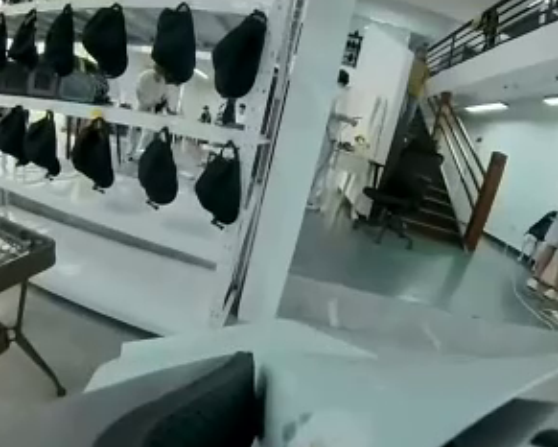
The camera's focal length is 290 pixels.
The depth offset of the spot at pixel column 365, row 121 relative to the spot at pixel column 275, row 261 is 2.28 m.
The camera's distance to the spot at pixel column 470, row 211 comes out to 3.57 m.
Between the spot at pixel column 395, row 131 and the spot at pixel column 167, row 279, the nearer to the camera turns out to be the spot at pixel column 167, row 279.
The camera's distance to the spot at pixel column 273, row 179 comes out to 1.38 m.
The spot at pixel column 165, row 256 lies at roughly 1.75 m from the camera.
